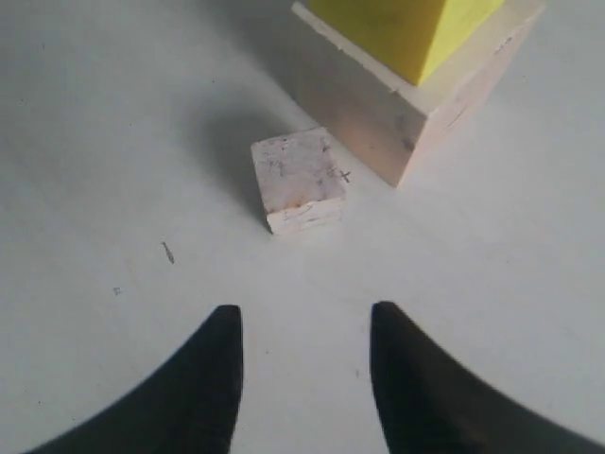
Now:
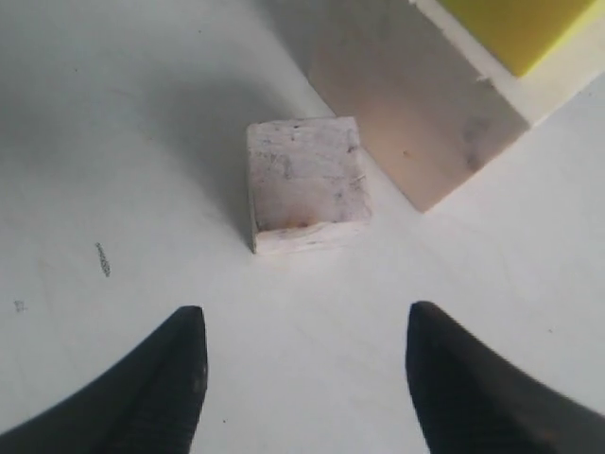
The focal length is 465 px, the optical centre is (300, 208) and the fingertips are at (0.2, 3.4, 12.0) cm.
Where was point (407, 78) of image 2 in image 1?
[353, 93]
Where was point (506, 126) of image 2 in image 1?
[416, 118]
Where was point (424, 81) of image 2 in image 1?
[363, 95]
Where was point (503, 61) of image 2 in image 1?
[404, 77]
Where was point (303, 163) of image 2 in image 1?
[292, 164]
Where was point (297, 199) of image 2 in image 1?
[291, 189]
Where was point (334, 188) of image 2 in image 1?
[316, 178]
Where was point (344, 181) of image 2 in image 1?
[322, 172]
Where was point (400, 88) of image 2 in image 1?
[351, 101]
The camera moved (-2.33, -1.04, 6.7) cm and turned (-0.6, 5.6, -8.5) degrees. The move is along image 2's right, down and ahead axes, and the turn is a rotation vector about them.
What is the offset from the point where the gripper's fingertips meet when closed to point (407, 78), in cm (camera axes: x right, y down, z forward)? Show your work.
Same point in image 1: (353, 93)
Lens distortion: small
Without the rotation = (353, 93) rotated by (0.6, -5.6, 8.5) degrees = (324, 94)
Disparity in x = 324 - 407 = -83 px
Pixels from centre = 324 - 300 = 24 px
Depth = (focal length * move right - pixels from centre * move ahead) / disparity = (465 * (-2.33) - 24 * 6.7) / (-83) = (-1083.45 - 160.8) / (-83) = -1244.25 / (-83) = 15.0 cm
Right of the camera = (x - centre x) * depth / focal length = (407 - 300) * 15.0 / 465 = 3.5 cm
Down from the camera = (y - centre y) * depth / focal length = (78 - 208) * 15.0 / 465 = -4.2 cm
Offset = (right, down, depth) - fingertips = (3.5, -4.2, 15.0) - (0.2, 3.4, 12.0) = (3.3, -7.6, 3.0) cm
Between the fingers? no
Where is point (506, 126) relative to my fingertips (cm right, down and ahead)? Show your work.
Same point in image 1: (416, 118)
Lens distortion: small
Without the rotation = (416, 118) rotated by (0.6, -5.6, 8.5) degrees = (381, 129)
Disparity in x = 381 - 506 = -125 px
Pixels from centre = 381 - 300 = 81 px
Depth = (focal length * move right - pixels from centre * move ahead) / disparity = (465 * (-2.33) - 81 * 6.7) / (-125) = (-1083.45 - 542.7) / (-125) = -1626.15 / (-125) = 13.0 cm
Right of the camera = (x - centre x) * depth / focal length = (506 - 300) * 13.0 / 465 = 5.8 cm
Down from the camera = (y - centre y) * depth / focal length = (126 - 208) * 13.0 / 465 = -2.3 cm
Offset = (right, down, depth) - fingertips = (5.8, -2.3, 13.0) - (0.2, 3.4, 12.0) = (5.6, -5.7, 1.0) cm
Between the fingers? no
